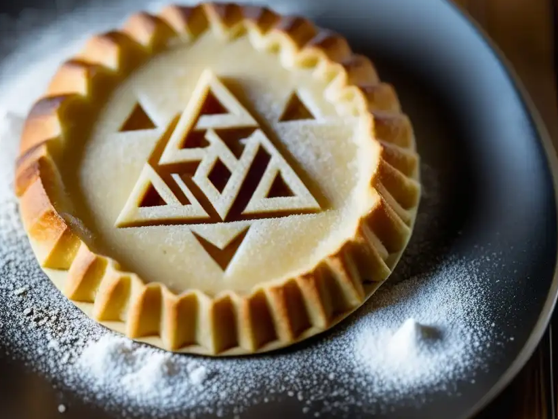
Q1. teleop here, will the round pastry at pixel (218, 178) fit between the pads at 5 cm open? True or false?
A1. False

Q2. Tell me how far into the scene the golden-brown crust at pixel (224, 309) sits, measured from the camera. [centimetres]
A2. 32.2 cm or so.

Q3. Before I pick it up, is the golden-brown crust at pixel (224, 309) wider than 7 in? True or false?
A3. False

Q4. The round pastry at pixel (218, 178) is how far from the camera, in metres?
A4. That's 0.352 m.

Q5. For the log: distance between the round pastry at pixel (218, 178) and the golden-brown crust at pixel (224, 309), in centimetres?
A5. ~4.5 cm

